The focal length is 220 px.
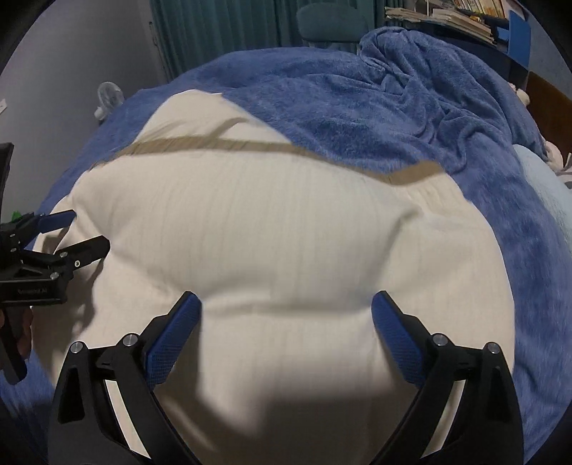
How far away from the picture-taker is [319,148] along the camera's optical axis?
12.14 inches

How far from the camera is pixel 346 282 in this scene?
0.118 m

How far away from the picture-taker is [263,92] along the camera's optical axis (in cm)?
39.6

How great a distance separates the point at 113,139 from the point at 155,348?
69.9 cm

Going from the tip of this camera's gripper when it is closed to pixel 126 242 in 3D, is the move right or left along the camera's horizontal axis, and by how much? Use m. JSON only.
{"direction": "left", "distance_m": 0.129}

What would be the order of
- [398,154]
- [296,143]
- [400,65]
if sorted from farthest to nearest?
[400,65], [296,143], [398,154]

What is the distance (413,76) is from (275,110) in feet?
1.151

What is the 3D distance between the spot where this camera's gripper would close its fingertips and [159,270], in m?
0.090

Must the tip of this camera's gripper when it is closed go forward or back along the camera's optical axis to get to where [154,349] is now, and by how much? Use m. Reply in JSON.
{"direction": "back", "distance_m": 0.066}

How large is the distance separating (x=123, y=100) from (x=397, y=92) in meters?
1.835

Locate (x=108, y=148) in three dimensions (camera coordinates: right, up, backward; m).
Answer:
(-0.513, 0.249, -0.440)

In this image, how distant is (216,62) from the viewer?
0.498m

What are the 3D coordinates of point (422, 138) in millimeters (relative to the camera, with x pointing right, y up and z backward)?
(258, 183, -331)

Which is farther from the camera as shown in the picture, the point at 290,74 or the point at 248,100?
the point at 290,74

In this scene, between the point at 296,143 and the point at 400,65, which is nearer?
the point at 296,143

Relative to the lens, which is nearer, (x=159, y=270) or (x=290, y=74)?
(x=159, y=270)

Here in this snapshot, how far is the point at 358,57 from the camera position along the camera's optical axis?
1.509 feet

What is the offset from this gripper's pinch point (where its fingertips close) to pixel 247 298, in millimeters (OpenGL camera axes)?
(-23, 1, 12)

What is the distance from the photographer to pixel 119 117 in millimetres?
527

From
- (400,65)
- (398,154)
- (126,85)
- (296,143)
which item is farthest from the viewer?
(126,85)

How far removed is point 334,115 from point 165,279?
1.222 feet

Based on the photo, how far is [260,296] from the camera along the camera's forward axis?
117mm

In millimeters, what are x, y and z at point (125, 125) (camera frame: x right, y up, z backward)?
(-514, 349, -493)

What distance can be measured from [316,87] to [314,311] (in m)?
0.471

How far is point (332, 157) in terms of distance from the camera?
0.979 ft

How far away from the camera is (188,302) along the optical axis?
0.101m
